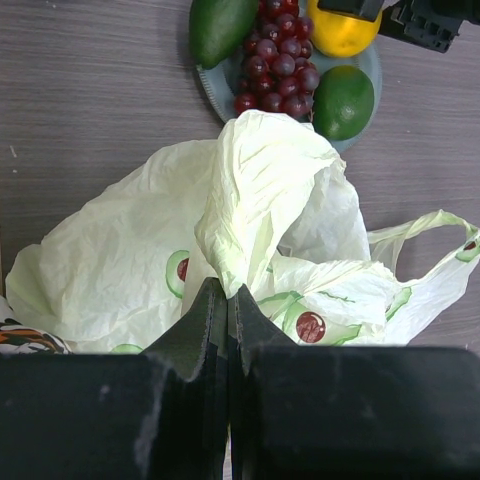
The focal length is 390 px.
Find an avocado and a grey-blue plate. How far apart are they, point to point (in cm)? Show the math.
Avocado: at (219, 22), depth ≈ 34.2 cm
Grey-blue plate: at (219, 80), depth ≈ 39.2 cm
Difference in the image plane ≈ 3.1 cm
Depth difference = 39.2 − 34.2 = 5.0 cm
Total distance = √(difference in the image plane² + depth difference²) = √(3.1² + 5.0²) = 5.9 cm
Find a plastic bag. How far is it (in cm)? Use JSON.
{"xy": [252, 207], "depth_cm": 15.2}
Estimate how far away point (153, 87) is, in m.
0.388
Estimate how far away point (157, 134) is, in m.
0.387
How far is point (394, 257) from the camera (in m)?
0.420
